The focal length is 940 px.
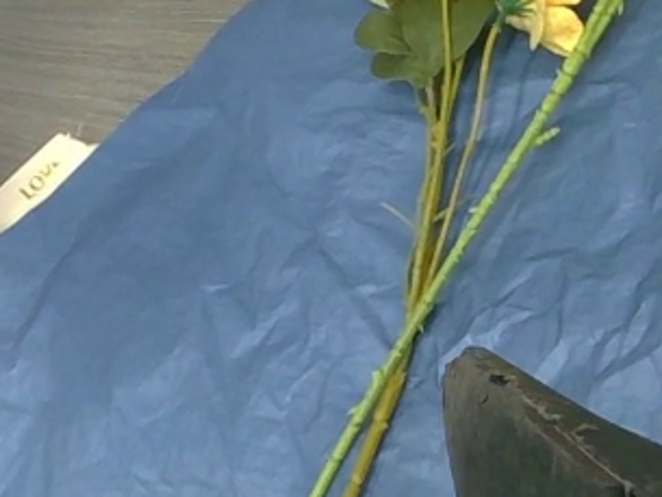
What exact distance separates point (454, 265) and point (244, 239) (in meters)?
0.124

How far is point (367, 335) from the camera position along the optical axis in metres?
0.420

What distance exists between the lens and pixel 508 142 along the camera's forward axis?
42.7cm

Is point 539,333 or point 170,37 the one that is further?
point 170,37

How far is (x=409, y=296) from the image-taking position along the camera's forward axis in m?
0.412

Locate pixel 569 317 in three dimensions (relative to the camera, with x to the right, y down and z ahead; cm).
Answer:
(8.9, 2.6, 36.8)

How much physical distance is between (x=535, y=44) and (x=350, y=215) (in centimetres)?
11.2

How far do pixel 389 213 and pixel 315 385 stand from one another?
8.6 cm

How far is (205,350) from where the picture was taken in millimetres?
459

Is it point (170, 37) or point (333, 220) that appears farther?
point (170, 37)

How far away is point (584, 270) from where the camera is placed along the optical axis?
374 mm

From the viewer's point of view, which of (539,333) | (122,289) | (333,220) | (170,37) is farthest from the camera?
(170,37)

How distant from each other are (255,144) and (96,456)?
0.602 feet

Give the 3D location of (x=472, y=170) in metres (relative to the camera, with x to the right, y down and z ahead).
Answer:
(0.061, -0.035, 0.430)

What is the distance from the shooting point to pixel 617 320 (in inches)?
13.91

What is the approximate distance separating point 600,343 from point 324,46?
23.3 cm

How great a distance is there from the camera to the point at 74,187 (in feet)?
1.831

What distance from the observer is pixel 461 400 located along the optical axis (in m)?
0.141

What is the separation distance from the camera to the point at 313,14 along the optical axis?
20.62 inches

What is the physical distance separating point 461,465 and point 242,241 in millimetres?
346

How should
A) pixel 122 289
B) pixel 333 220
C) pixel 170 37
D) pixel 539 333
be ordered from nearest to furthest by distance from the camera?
pixel 539 333 < pixel 333 220 < pixel 122 289 < pixel 170 37

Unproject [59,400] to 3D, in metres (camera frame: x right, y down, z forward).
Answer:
(-0.145, 0.081, 0.484)
